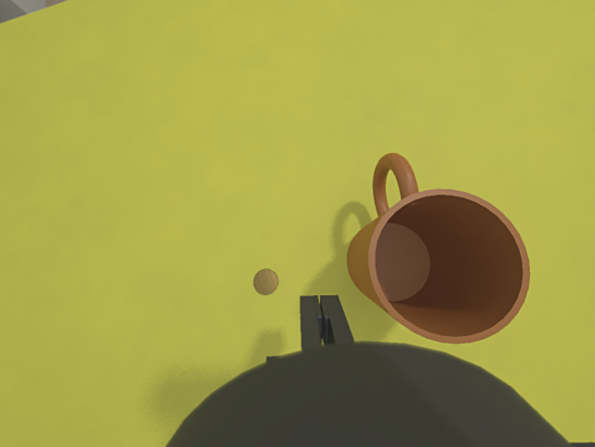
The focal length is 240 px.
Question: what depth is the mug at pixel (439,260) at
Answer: 18.4 cm

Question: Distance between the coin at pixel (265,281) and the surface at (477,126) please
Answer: 23.8 cm

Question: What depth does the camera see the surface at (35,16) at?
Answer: 28.6 cm

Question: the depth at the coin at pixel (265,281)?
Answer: 21.1 cm

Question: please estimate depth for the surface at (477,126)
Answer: 21.6 cm

